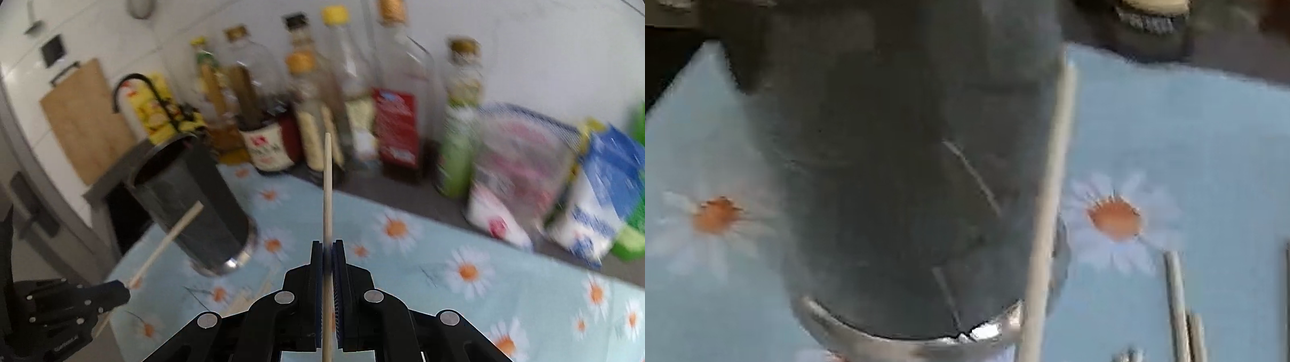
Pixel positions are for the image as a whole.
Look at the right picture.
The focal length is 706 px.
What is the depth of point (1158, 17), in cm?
35.2
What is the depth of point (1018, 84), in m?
0.18
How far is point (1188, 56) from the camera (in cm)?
38.4
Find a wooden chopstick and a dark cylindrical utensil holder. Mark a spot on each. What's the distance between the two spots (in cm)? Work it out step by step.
Wooden chopstick: pixel (1043, 248), depth: about 15.2 cm
Dark cylindrical utensil holder: pixel (889, 88), depth: about 16.7 cm
Difference across the image: about 5.4 cm
Depth difference = 16.7 - 15.2 = 1.5 cm
Straight-line distance = sqrt(difference across the image^2 + depth difference^2) = sqrt(5.4^2 + 1.5^2) = 5.6 cm
